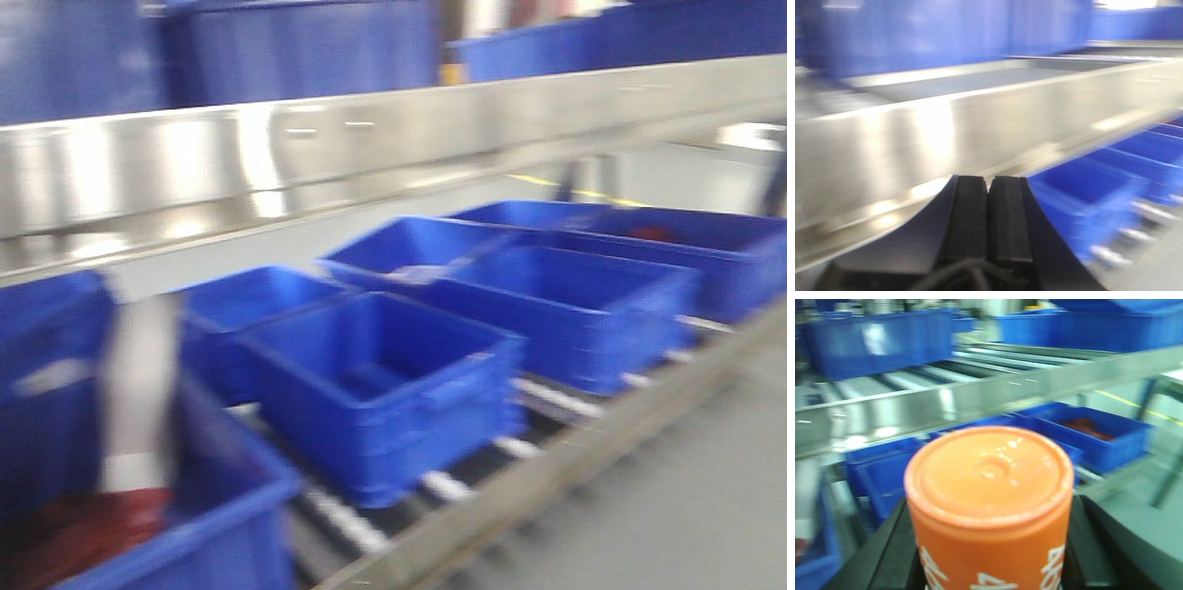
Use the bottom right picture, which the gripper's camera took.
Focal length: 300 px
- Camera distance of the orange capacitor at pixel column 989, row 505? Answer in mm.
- 72 millimeters
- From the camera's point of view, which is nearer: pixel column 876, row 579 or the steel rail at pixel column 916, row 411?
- pixel column 876, row 579
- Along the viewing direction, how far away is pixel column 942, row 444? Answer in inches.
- 3.8 inches
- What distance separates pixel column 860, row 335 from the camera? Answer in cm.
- 86.9 centimeters
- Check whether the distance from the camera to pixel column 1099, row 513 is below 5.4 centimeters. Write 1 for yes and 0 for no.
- 0
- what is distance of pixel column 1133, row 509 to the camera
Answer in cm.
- 243.6 centimeters
